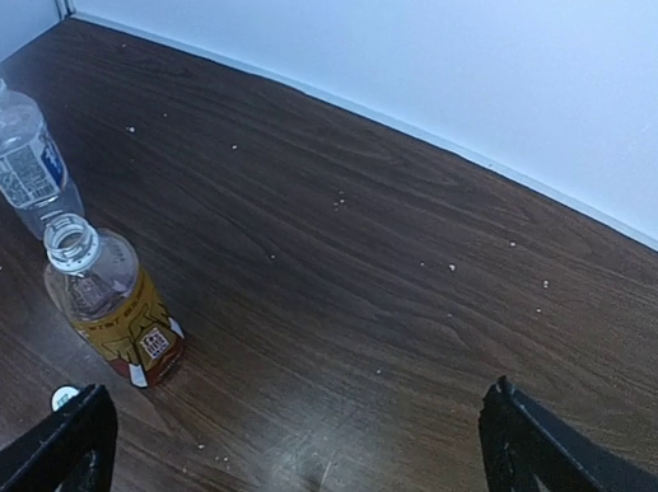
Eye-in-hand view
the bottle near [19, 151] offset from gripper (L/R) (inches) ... 9.2 left
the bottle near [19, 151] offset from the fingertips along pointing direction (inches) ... 9.3
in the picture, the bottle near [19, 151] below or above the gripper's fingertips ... above
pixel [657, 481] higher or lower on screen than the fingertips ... lower
